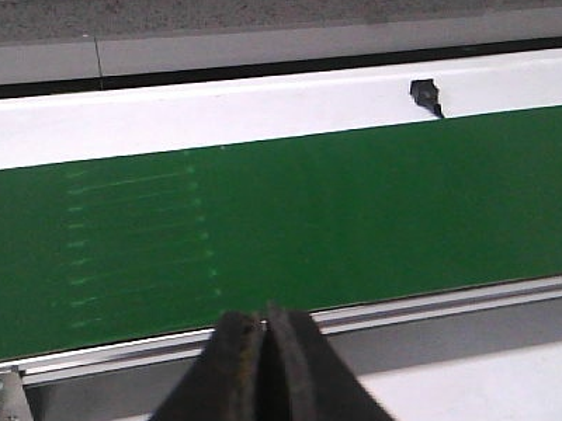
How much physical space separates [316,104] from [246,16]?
10.0cm

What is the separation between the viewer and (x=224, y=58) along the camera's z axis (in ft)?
2.094

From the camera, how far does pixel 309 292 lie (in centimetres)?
38.1

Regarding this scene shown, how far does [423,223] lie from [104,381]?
0.214 meters

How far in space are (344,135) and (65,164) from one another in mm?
190

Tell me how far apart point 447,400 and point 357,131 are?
0.188 m

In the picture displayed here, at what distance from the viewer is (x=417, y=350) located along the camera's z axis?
442 millimetres

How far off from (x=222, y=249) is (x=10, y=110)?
11.88 inches

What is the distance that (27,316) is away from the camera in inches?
14.20

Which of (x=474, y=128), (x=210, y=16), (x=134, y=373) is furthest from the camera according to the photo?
(x=210, y=16)

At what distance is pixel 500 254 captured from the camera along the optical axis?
0.407 metres

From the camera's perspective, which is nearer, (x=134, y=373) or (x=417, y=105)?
(x=134, y=373)

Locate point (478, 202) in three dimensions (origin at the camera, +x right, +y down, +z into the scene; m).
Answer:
(0.124, -0.005, 0.438)

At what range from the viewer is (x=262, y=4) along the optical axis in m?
0.596

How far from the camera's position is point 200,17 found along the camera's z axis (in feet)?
1.941

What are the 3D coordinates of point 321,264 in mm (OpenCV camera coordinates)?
(23, 31, 396)

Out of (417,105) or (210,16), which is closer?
(210,16)

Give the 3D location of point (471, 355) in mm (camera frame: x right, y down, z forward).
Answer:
(120, 91, 441)

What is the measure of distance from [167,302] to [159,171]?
0.107m

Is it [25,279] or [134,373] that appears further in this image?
[134,373]

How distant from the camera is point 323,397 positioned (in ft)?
0.289

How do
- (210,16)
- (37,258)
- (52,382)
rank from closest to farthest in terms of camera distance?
(52,382), (37,258), (210,16)

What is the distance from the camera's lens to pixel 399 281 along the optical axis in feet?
1.277
